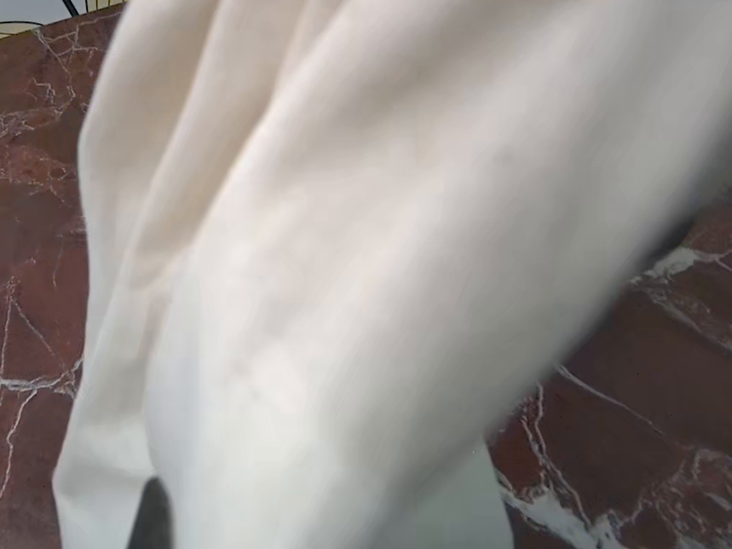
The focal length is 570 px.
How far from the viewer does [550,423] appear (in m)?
0.328

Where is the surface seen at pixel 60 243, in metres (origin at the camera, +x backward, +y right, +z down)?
(-0.357, -0.206, -0.016)

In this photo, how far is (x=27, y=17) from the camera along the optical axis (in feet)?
1.849

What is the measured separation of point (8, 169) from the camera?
0.393 metres

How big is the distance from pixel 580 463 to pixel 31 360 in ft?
0.926

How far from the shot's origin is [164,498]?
0.087 meters

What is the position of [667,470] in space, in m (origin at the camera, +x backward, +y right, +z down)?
(-0.323, 0.124, 0.076)

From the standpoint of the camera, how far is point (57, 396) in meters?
0.297

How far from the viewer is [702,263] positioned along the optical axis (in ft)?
1.299

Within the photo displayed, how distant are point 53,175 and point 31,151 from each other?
3.9cm

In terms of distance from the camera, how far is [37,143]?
1.354 ft

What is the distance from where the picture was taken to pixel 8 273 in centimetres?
33.9

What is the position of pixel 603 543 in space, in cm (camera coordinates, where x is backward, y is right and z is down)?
(-30.0, 9.0, 10.1)

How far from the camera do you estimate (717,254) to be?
40.0 cm
